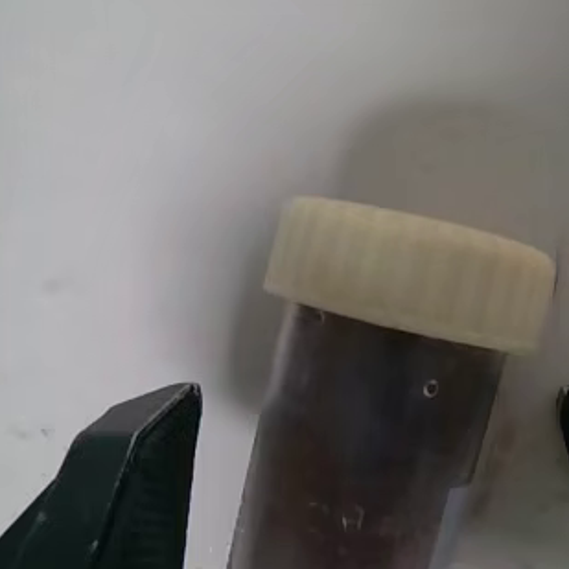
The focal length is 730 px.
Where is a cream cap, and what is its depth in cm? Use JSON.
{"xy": [407, 273], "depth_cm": 8.2}
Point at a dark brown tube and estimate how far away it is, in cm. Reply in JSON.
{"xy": [358, 522], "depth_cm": 8.9}
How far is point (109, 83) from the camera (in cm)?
11.9
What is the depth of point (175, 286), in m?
0.117
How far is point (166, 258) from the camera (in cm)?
11.8
